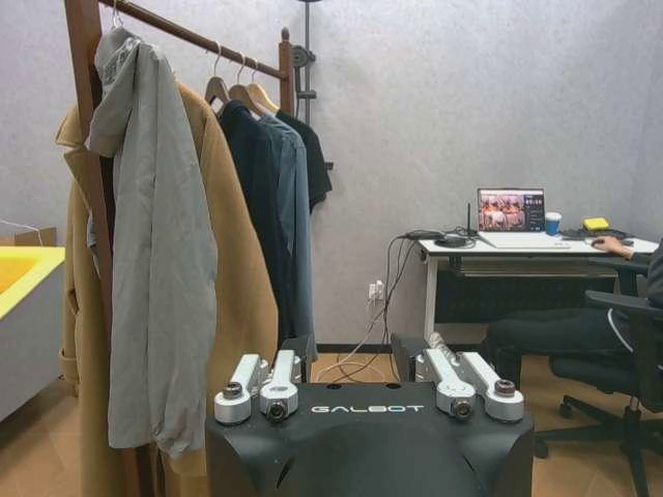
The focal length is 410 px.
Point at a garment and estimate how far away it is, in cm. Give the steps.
Location: (164, 245)
Edges: (143, 42), (170, 454)
Span in the image = √((170 - 143)² + (454 - 42)²) = 413 px
Real span ≈ 61.1 cm
Distance from the camera = focal length × real span / span in the image = 410 × 61.1 / 413 = 60.7 cm
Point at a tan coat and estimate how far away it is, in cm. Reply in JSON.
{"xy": [244, 297], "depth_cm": 69.8}
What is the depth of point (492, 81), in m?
2.139
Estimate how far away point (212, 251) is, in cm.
65.2
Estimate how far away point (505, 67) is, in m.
2.125
